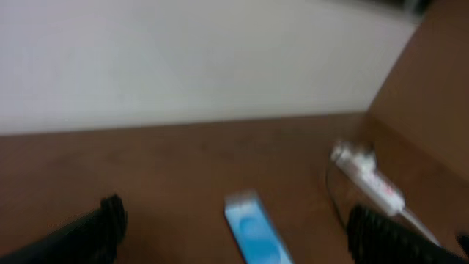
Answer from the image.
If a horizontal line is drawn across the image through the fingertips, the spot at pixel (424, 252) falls below it.
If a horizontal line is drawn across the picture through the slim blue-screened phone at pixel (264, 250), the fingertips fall above it.
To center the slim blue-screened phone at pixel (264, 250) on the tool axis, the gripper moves 1.9 in right and 11.1 in down.
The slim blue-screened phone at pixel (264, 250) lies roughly 13.7 in from the fingertips.
